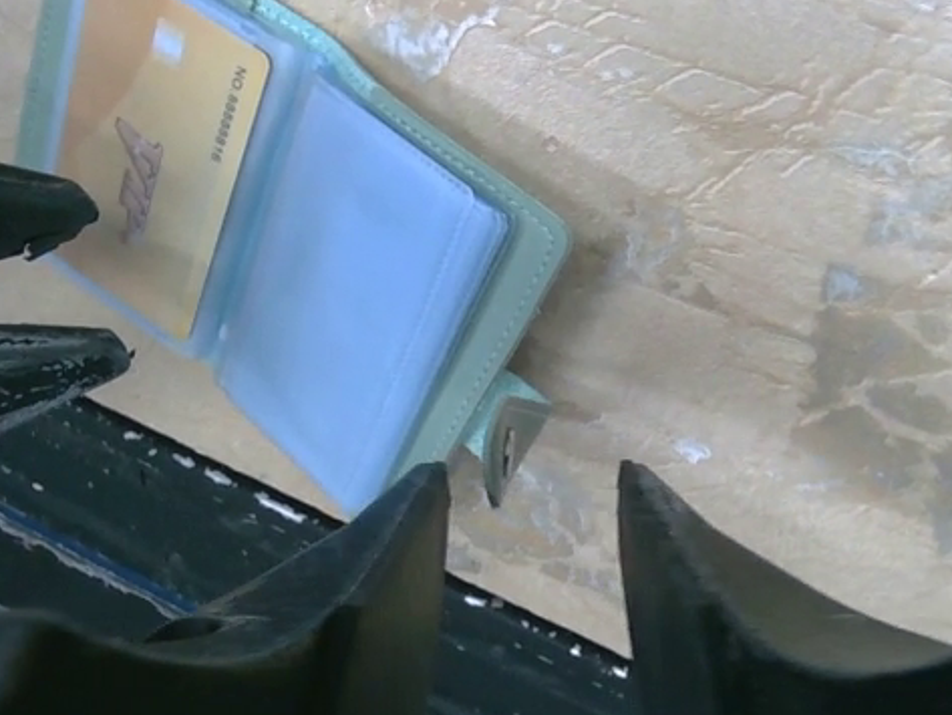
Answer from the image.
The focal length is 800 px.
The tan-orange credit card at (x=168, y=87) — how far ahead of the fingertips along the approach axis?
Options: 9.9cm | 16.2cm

9.9cm

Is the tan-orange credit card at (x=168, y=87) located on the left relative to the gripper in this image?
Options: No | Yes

Yes

